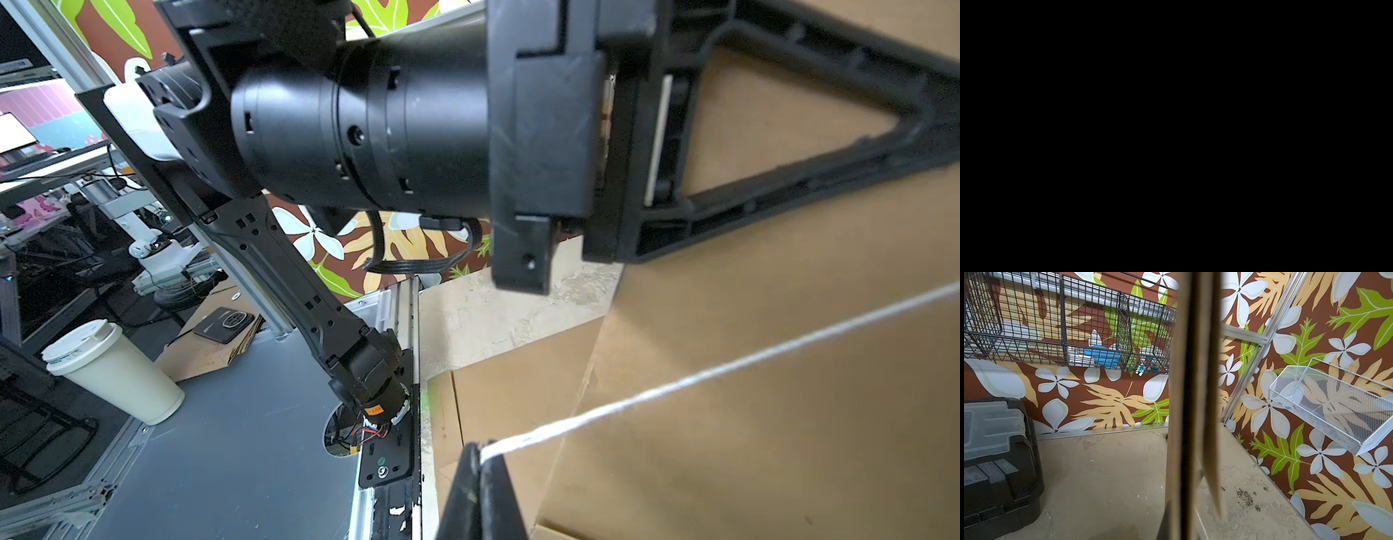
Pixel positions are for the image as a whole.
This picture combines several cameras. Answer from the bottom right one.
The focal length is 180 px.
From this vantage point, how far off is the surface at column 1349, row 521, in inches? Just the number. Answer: 20.7
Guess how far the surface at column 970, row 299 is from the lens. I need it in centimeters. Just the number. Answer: 33.7
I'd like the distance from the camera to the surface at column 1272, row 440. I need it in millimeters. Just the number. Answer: 735
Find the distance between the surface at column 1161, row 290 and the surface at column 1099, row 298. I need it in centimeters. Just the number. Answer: 16.0
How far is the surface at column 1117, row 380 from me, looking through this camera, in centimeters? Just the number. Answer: 56.6
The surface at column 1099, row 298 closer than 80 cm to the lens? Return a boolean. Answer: true
